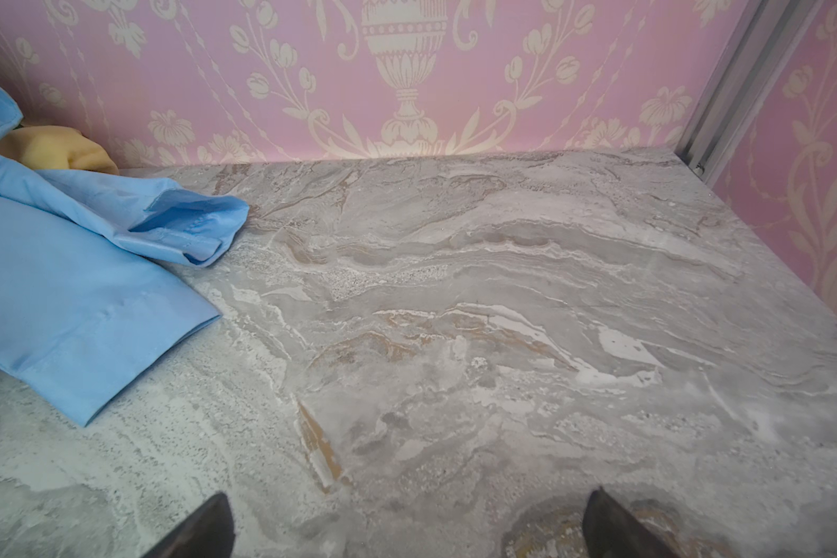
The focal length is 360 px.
[request] Give me the range from the camera to the cloth at column 40, row 146. Answer in meters.
[reply] about 0.318 m
[request] Is the cloth at column 40, row 146 to the gripper's left or to its right?
[reply] left
